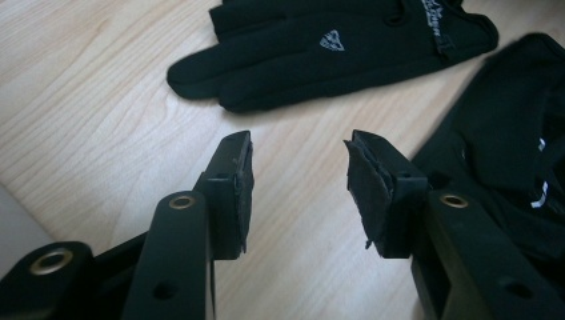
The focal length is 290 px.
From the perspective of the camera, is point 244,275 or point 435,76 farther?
point 435,76

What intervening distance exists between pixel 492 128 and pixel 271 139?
5.34 inches

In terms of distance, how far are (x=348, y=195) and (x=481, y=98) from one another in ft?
0.36

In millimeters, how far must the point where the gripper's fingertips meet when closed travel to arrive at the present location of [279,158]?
66

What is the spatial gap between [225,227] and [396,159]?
51mm

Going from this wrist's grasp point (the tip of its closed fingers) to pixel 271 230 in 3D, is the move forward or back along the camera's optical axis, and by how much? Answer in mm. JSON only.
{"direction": "forward", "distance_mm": 52}

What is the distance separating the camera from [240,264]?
6.02 inches

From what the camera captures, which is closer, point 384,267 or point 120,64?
point 384,267

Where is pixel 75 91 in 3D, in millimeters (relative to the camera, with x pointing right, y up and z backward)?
(-126, 42, -174)

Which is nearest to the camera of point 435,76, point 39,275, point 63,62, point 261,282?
point 39,275

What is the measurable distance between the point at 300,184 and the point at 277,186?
13 millimetres

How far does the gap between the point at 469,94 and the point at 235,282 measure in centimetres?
18.6

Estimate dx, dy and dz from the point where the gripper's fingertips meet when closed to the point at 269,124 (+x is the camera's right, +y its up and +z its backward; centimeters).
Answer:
(-1.3, 1.7, -7.2)

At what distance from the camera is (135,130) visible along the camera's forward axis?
6.69 inches

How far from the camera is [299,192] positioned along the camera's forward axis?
168mm

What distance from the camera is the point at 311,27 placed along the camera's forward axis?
0.603 feet

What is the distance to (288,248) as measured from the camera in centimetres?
15.8

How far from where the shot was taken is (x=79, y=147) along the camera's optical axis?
164mm

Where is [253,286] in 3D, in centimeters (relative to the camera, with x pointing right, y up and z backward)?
(-1.5, -6.5, -15.0)

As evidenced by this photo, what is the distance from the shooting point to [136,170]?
0.534 ft

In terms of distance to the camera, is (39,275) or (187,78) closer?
(39,275)

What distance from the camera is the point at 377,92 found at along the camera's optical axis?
0.639ft

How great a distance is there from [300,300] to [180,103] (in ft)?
0.44

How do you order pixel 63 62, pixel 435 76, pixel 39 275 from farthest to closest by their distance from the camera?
pixel 435 76 > pixel 63 62 > pixel 39 275

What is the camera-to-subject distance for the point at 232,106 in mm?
169

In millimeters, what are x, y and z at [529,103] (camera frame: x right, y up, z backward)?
(155, 36, -180)

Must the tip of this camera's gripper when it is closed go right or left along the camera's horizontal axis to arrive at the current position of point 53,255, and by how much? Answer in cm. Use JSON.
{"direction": "left", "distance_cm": 5.0}
